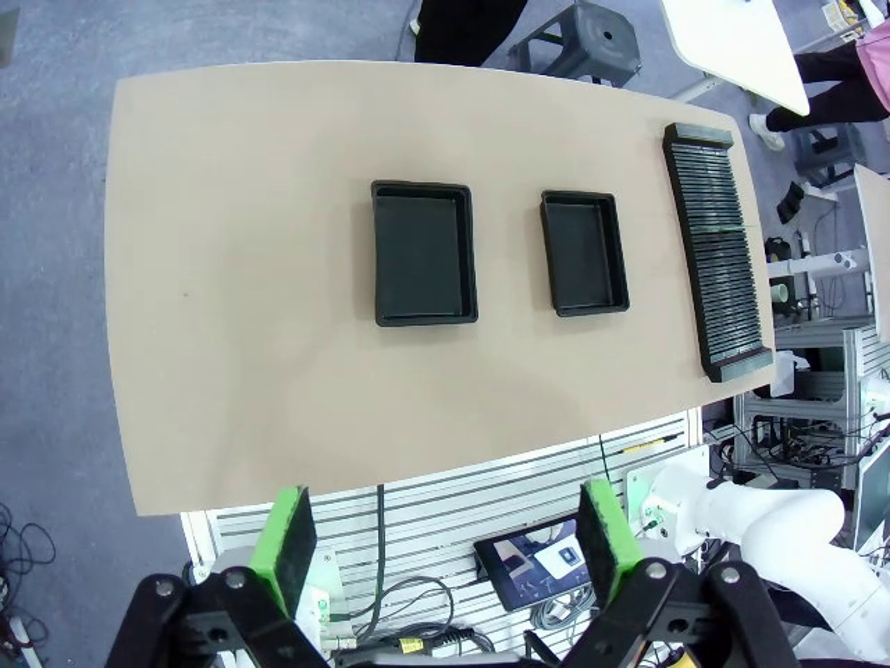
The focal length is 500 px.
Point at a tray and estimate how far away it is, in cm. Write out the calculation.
Location: (422, 219)
Endpoints: (422, 184), (427, 324)
Apparent span = √((427 - 422)² + (324 - 184)²) = 140 px
Actual span ≈ 19.0 cm
Depth = focal length · actual span / apparent span = 500 · 19.0 / 140 = 67.9 cm
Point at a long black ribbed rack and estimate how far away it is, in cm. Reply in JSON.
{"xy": [715, 240], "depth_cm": 84.2}
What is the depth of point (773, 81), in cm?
102.1
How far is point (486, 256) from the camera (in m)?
0.704
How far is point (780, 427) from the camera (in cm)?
187.3
